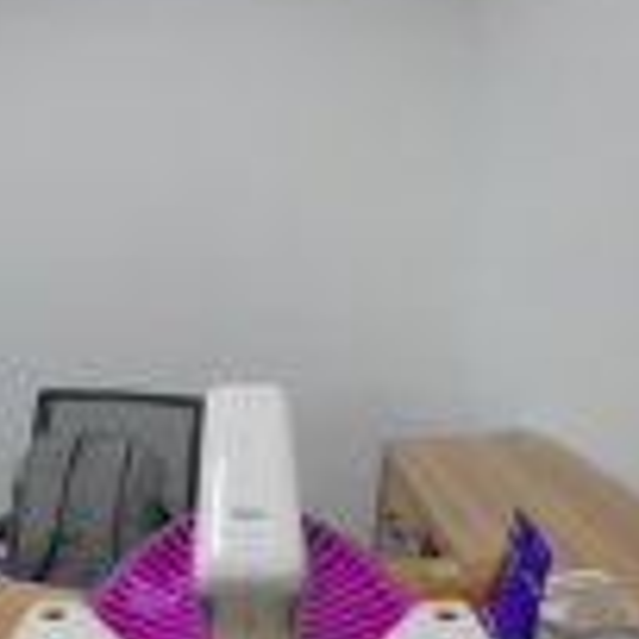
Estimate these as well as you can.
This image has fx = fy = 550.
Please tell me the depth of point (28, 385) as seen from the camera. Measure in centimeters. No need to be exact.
Depth: 158 centimeters.
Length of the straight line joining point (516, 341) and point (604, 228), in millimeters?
~519 millimeters
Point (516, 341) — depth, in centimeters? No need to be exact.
It's roughly 158 centimeters from the lens.
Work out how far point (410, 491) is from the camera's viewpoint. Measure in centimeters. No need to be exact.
It's about 109 centimeters away.
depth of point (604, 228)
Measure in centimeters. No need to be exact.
Somewhere near 114 centimeters.
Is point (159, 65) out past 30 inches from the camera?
Yes.
